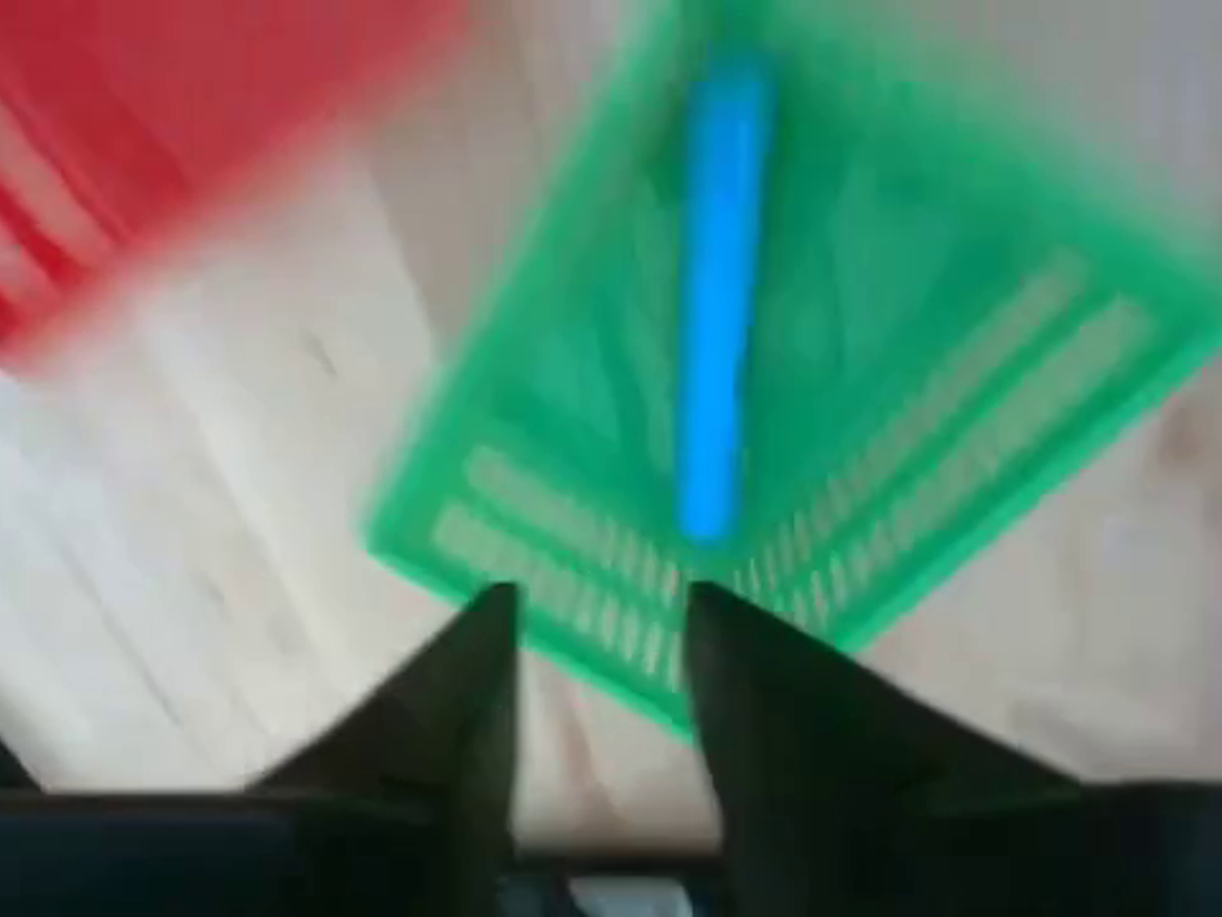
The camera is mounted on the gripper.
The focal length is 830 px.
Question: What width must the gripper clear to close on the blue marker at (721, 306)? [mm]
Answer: 16 mm.

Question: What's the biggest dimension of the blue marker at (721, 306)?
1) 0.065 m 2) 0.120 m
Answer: 2

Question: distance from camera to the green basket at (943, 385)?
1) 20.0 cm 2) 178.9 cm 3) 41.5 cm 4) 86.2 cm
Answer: 1

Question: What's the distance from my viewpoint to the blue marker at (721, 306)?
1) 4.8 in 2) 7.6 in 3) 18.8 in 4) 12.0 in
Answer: 2

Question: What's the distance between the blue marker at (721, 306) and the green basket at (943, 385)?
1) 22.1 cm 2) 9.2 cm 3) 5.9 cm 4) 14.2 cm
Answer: 3

